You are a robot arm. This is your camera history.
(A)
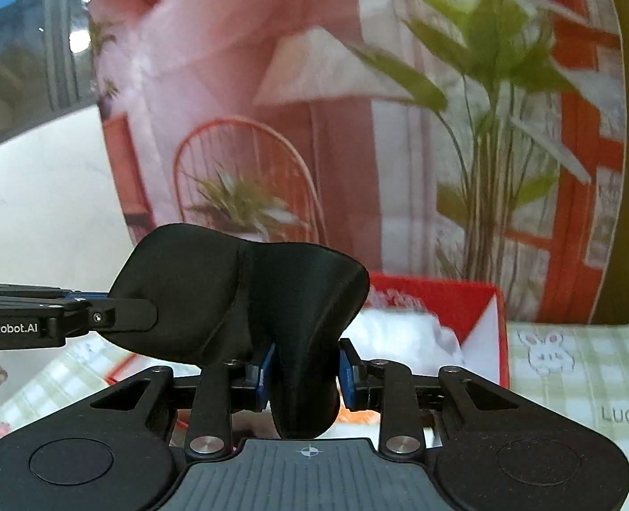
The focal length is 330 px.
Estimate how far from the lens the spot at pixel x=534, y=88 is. 34.2 cm.
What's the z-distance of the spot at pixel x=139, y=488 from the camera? 3.9 cm.
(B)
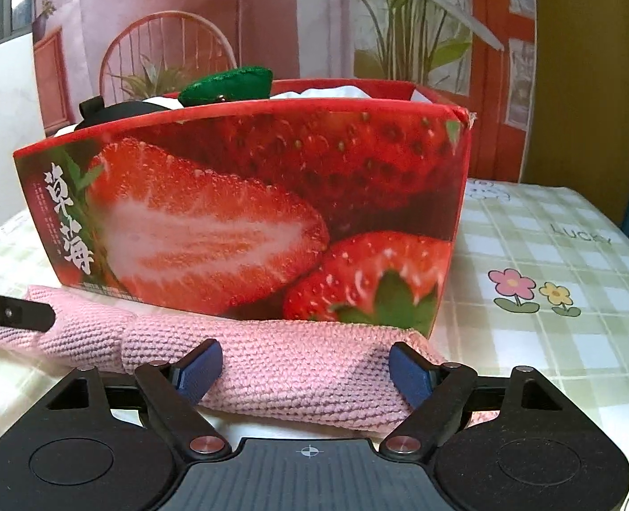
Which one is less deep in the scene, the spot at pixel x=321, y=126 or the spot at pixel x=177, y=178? The spot at pixel x=321, y=126.
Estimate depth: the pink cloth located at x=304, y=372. 12.5 cm.
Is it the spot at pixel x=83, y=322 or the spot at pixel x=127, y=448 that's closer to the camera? The spot at pixel x=127, y=448.
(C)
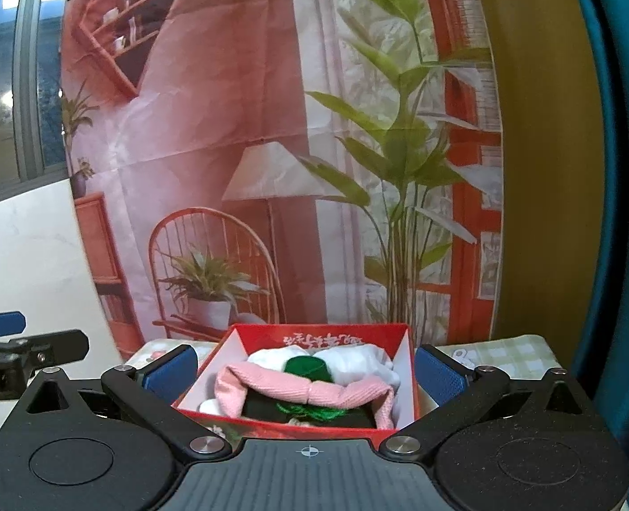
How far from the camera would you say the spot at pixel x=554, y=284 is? 61.6 cm.
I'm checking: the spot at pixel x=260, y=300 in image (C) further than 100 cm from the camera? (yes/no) No.
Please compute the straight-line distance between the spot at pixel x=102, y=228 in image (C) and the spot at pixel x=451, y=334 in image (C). 107.8 cm.
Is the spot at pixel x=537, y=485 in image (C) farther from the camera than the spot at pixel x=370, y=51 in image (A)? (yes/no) No.
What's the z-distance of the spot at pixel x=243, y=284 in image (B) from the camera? 18.8 cm.
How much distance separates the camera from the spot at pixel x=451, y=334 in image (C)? 71.4 cm.
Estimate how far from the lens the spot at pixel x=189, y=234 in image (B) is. 17.7 cm.
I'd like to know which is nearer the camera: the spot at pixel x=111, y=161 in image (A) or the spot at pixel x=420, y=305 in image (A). The spot at pixel x=420, y=305 in image (A).
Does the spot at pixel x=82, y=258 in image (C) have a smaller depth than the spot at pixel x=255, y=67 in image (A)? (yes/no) No.
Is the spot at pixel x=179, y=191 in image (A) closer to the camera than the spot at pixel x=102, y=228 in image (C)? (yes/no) Yes.
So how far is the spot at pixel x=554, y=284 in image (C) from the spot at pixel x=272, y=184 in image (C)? 68.9 cm.
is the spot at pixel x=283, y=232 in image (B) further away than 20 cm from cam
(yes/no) No.
